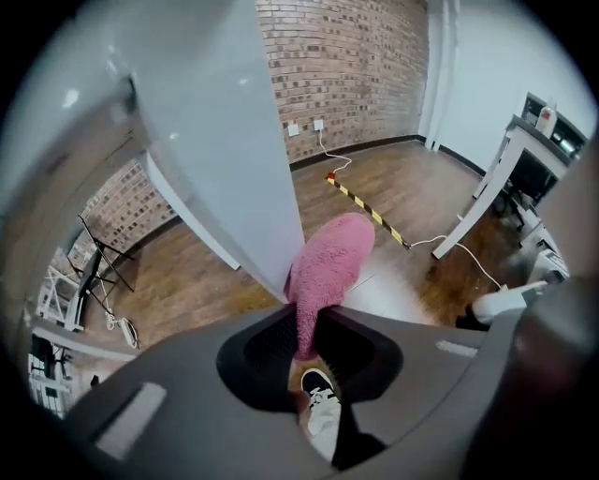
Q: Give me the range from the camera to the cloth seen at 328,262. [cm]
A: 11.0 cm.
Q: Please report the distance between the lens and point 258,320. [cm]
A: 7.3 cm.
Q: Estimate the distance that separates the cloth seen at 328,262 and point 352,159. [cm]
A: 157.5 cm.
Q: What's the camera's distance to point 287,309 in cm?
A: 9.1 cm.
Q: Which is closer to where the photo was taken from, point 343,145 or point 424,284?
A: Point 424,284.
